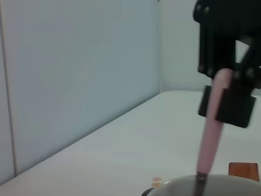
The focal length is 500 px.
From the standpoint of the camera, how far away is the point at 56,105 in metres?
0.632

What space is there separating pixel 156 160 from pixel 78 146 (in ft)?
0.398

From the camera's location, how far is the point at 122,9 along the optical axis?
2.518ft

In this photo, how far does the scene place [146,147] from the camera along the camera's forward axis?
63.1 centimetres

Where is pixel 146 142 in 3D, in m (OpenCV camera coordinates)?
(0.021, 0.057, 0.652)

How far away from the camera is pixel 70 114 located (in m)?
0.662

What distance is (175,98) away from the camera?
86.0cm

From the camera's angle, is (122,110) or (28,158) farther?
(122,110)

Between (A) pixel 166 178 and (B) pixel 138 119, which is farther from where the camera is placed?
(B) pixel 138 119

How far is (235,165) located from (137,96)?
34.6cm

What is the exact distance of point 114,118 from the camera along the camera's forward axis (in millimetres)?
771

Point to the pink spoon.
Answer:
(211, 136)

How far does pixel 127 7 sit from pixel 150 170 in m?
0.318

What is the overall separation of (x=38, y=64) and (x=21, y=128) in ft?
0.255

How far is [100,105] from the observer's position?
73.2cm

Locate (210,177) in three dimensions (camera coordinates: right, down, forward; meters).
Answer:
(0.049, 0.049, 0.308)

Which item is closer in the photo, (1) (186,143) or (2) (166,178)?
(2) (166,178)

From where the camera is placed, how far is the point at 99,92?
0.724 m
